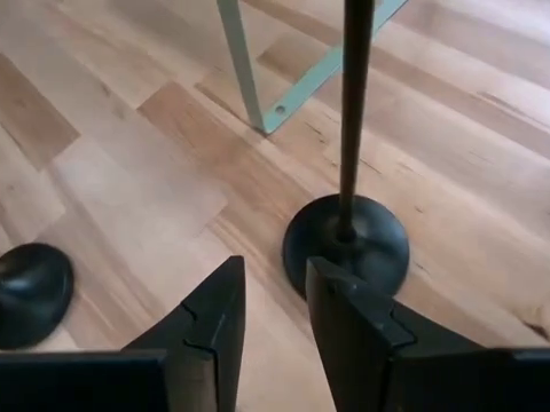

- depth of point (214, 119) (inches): 11
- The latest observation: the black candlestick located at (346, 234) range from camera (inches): 7
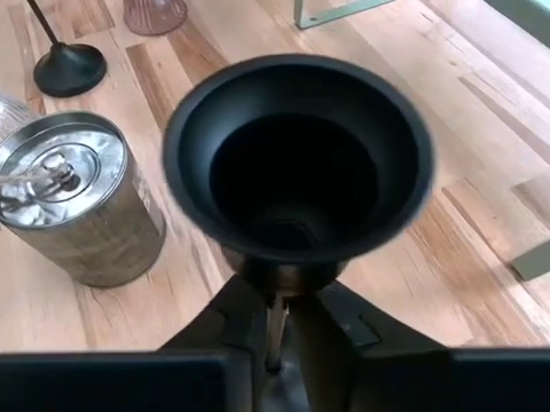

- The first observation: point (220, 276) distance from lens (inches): 4
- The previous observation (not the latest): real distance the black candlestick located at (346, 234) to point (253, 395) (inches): 4
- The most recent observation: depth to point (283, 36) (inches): 15
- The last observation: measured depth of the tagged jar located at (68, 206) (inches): 7
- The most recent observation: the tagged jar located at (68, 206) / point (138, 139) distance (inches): 6
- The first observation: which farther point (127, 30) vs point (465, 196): point (127, 30)
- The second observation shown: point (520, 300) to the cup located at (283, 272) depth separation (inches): 8
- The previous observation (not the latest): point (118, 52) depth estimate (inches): 13
